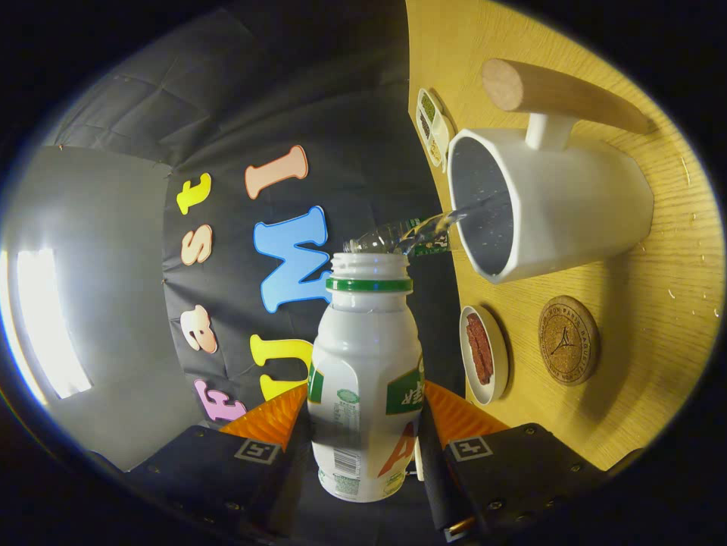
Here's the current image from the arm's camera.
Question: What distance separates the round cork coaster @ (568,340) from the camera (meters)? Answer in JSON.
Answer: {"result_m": 0.141}

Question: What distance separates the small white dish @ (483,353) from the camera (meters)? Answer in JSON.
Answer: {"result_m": 0.327}

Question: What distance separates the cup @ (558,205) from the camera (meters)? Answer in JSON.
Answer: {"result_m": 0.056}

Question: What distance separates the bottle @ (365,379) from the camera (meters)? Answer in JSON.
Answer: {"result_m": 0.092}

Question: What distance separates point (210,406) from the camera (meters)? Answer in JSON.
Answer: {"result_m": 0.870}

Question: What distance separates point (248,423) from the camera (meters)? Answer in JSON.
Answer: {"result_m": 0.081}

